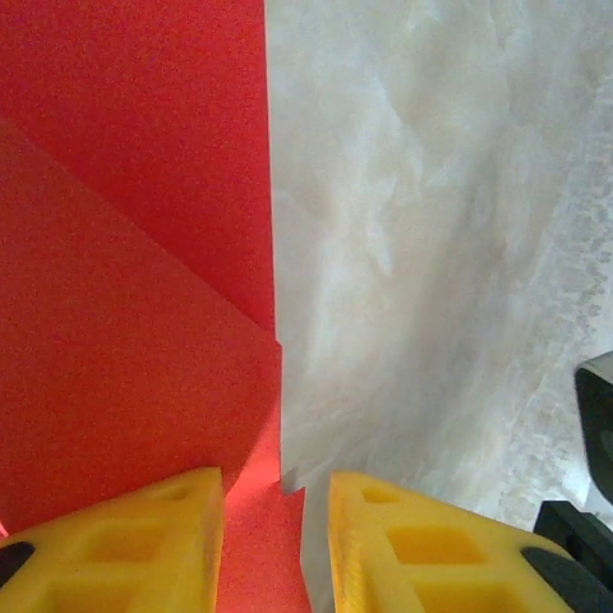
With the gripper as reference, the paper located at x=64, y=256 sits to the left.
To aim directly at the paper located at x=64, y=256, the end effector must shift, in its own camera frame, up.
